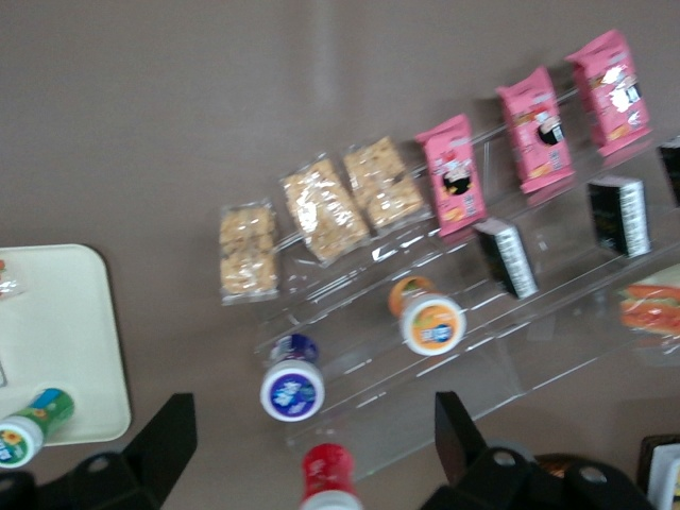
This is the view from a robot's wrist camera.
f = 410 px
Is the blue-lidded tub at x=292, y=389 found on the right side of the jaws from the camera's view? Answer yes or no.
No.
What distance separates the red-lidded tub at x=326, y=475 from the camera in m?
0.365 m.
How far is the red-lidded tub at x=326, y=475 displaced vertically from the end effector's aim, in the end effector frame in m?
0.170 m down.
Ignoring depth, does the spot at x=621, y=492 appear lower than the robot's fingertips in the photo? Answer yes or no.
Yes.
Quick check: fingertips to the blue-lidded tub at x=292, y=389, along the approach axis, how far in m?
0.204 m.
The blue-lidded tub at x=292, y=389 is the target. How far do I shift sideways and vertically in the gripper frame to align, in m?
0.038 m left, then 0.095 m down.
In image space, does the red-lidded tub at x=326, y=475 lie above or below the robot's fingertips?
Below.
